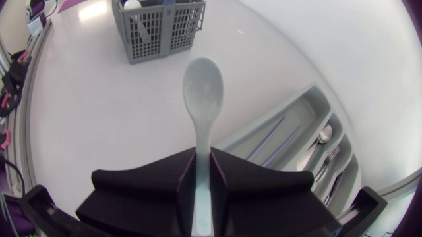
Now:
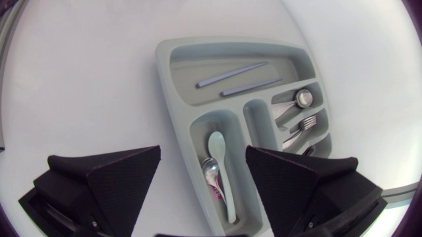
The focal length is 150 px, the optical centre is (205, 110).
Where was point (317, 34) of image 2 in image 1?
[319, 50]
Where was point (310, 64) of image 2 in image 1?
[323, 98]
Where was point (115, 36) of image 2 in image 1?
[145, 147]
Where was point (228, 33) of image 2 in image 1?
[245, 104]
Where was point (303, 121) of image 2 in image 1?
[328, 156]
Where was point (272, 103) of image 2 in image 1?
[300, 156]
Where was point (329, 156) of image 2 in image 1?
[357, 173]
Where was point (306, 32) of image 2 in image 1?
[309, 51]
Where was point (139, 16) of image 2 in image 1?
[158, 117]
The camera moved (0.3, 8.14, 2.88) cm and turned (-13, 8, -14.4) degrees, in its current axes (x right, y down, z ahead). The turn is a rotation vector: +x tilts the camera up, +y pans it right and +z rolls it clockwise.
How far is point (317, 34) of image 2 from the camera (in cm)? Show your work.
In image 1: (319, 50)
Lens distortion: too large to triangulate
Depth ≈ 42.4 cm
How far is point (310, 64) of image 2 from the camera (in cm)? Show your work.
In image 1: (323, 98)
Lens distortion: too large to triangulate
Depth ≈ 29.0 cm
